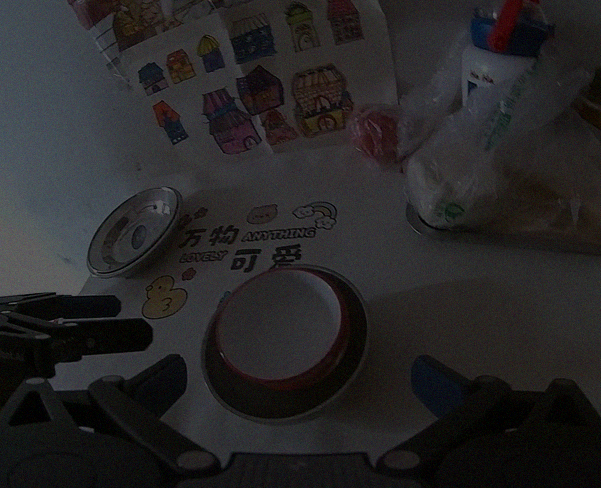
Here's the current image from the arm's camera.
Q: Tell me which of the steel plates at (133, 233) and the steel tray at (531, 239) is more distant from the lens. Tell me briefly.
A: The steel plates, I'd say.
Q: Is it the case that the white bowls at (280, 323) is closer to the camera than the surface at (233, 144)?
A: Yes.
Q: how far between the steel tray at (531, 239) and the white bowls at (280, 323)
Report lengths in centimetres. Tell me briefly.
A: approx 23.0 cm
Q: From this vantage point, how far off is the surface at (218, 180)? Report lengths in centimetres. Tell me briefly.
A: The depth is 51.3 cm.
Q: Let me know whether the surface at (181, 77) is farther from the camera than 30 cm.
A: Yes.
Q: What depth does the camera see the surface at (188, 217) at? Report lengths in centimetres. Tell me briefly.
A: Depth: 47.1 cm.
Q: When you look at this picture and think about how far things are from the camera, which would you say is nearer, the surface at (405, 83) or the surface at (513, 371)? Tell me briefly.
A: That would be the surface at (513, 371).
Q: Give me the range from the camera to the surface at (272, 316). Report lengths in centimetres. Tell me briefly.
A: 24.4 cm or so.
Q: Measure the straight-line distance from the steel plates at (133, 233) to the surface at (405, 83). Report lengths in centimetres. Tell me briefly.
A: Somewhere around 42.6 cm.
